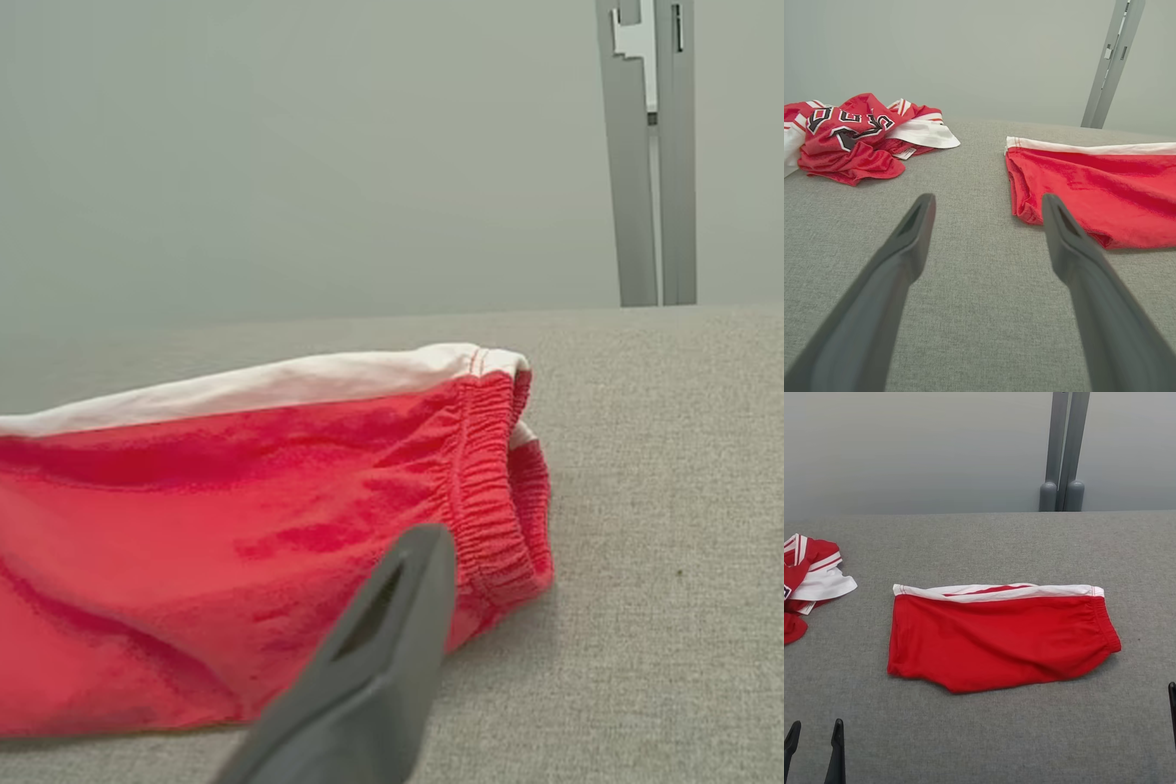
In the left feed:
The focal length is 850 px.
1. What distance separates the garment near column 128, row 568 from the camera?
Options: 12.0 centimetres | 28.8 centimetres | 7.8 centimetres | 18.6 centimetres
28.8 centimetres
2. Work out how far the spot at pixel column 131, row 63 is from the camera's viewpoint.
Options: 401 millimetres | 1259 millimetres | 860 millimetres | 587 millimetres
860 millimetres
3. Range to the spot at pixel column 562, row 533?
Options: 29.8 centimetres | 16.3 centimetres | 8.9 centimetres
29.8 centimetres
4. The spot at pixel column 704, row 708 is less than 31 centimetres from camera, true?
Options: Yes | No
Yes
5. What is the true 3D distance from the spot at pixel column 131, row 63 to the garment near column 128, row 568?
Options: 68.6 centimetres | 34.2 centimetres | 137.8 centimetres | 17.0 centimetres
68.6 centimetres
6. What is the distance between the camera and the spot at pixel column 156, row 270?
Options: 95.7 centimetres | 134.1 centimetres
95.7 centimetres
